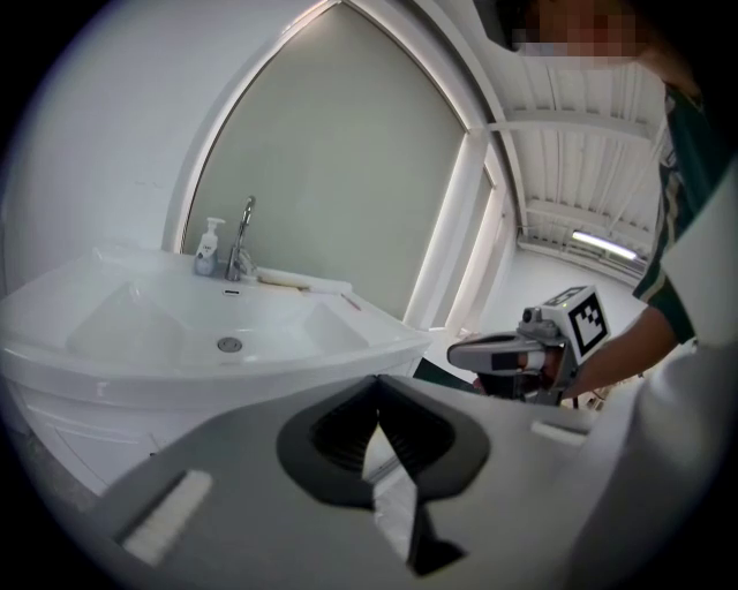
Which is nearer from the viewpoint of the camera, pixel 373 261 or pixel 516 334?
pixel 516 334

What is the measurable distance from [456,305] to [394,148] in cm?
206.0

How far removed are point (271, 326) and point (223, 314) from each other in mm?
156

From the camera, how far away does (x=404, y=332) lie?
566mm

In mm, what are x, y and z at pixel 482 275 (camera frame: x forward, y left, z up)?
(2140, -1523, 246)

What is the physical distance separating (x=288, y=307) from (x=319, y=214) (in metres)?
0.477

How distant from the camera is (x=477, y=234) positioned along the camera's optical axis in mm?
2093

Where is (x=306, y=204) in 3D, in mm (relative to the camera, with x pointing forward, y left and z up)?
(714, 297, 408)

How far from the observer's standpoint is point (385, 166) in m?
0.893

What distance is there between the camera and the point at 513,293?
3326 millimetres

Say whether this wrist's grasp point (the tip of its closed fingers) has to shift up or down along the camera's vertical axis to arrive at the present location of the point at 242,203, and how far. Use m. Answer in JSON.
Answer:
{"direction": "up", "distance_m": 0.412}

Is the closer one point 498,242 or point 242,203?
point 242,203

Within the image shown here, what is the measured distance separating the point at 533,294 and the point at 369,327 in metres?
4.421

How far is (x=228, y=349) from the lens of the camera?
37.4 cm

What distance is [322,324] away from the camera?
1.870 ft

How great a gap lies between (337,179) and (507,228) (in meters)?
3.222

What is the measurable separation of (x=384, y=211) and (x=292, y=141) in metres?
0.629

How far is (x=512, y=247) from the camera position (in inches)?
118.36

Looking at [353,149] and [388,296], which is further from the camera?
[388,296]

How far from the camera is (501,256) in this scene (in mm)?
2616

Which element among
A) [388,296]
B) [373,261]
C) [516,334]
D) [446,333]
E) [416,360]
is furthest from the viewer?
[446,333]

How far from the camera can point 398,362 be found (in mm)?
417

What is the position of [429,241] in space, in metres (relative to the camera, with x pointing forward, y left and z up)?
(1.432, -0.505, 0.456)

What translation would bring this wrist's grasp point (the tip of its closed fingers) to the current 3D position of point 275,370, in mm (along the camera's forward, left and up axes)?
(90, 134, -47)

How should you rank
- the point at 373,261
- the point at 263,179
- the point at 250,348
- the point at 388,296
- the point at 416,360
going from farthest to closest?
the point at 388,296 > the point at 373,261 > the point at 263,179 > the point at 416,360 > the point at 250,348

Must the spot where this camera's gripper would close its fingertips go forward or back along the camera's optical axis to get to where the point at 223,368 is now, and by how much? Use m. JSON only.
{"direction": "forward", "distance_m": 0.052}

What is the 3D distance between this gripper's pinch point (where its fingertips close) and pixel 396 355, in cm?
30.2
